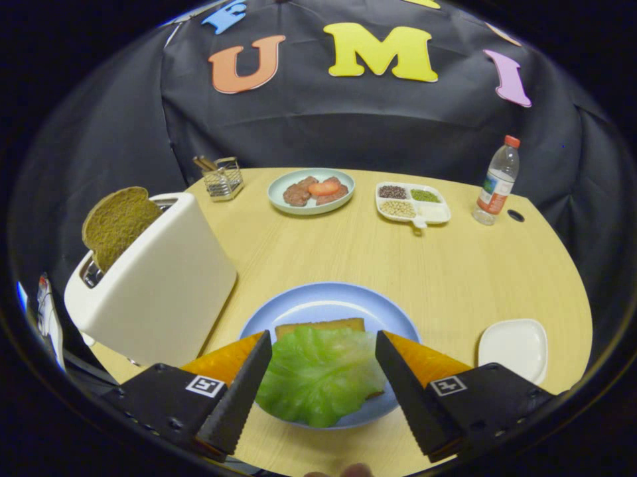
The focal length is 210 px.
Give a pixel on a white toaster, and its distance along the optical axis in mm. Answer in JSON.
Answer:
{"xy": [156, 291], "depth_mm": 156}

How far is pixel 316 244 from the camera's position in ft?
1.21

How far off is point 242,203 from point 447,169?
2.230ft

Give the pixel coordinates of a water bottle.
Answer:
(497, 182)

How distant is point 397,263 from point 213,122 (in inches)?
33.35

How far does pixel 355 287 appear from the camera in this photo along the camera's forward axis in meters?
0.26

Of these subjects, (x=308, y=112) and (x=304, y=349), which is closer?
(x=304, y=349)

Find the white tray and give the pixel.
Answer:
[514,348]

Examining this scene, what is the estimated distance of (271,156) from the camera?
0.73 m

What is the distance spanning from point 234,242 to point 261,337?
0.29 m

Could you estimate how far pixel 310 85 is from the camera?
0.53 m

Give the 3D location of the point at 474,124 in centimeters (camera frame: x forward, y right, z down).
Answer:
(46.8, 51.6, -45.2)

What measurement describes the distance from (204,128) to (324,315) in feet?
2.88

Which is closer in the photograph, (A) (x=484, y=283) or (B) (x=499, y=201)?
(A) (x=484, y=283)

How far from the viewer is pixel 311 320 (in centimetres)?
24.2

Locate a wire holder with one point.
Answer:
[222, 179]

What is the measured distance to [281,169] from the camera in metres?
0.66

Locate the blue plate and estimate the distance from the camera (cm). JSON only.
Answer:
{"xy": [325, 301], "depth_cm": 26.4}

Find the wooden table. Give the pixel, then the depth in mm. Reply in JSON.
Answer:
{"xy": [464, 265], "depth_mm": 303}

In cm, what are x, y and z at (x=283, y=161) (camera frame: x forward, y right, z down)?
(74.1, -13.2, -32.6)

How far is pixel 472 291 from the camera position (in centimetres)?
25.7

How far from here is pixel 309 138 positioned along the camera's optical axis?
2.186 ft

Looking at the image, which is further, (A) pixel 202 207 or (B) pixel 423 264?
(A) pixel 202 207
